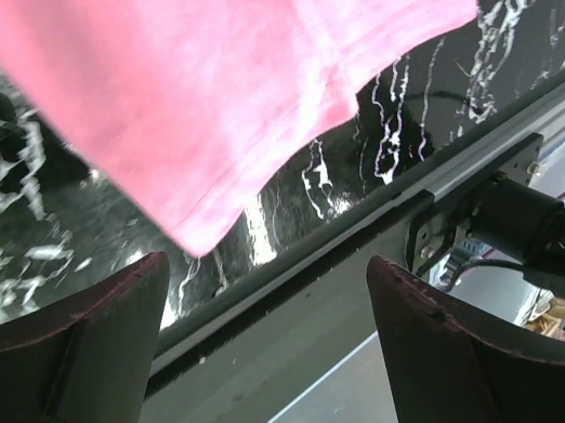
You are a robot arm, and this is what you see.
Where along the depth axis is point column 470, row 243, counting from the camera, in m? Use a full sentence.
Seen from the camera, point column 470, row 243 lies at a depth of 0.420 metres.
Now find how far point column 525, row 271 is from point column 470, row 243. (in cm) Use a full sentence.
Taking depth into account, point column 470, row 243 and point column 525, row 271 are 7.1 centimetres apart.
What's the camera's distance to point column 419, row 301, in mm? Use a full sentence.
Point column 419, row 301 sits 101 millimetres from the camera.
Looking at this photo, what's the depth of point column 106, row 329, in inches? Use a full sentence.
Along the camera's viewing axis, point column 106, row 329 is 3.7 inches out.
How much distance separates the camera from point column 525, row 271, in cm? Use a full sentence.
Relative to the camera, point column 525, row 271 sits at a depth of 35.3 centimetres.
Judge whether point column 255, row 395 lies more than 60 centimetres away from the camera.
no
